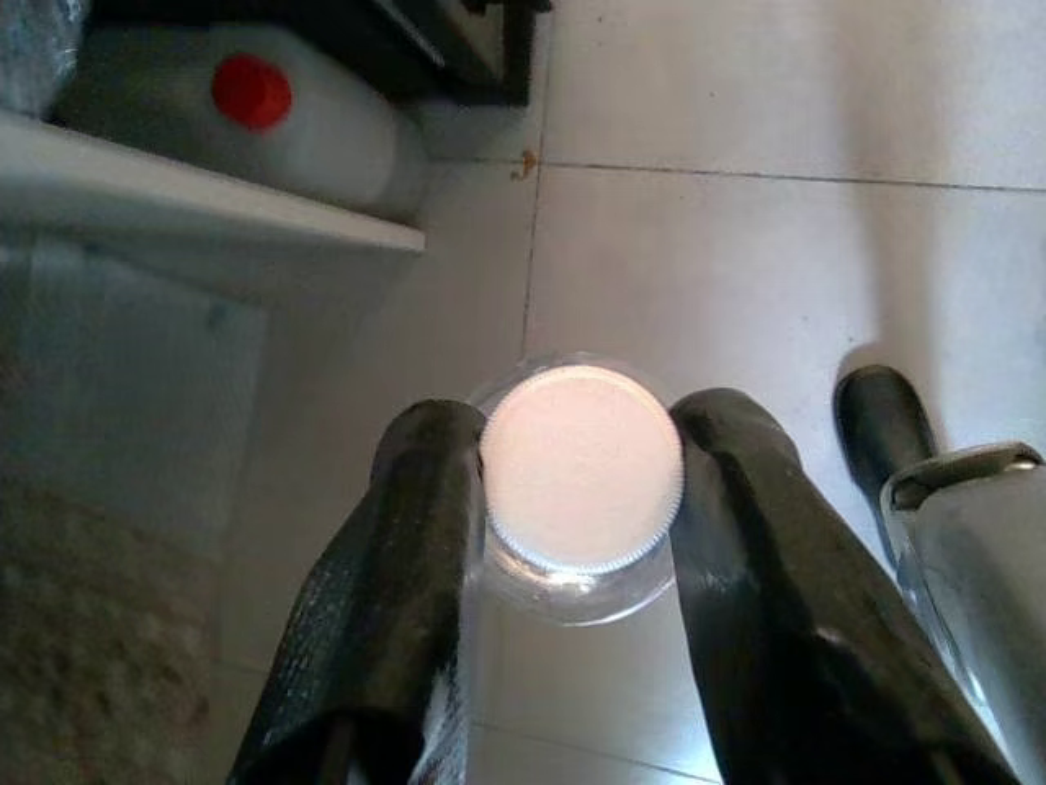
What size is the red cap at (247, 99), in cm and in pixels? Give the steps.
True size ≈ 4.6 cm
Edges: (235, 124), (267, 61)
Apparent size = sqrt((267 - 235)^2 + (124 - 61)^2) = 71 px
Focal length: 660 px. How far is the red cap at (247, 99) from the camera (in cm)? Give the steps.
Distance from the camera = focal length * true size / apparent size = 660 * 4.6 / 71 = 42.8 cm
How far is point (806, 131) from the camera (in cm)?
55.0
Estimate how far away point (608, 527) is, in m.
0.089
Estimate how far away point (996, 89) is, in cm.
52.4
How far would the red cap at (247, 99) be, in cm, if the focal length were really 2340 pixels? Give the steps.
Distance from the camera = focal length * true size / apparent size = 2340 * 4.6 / 71 = 151.6 cm
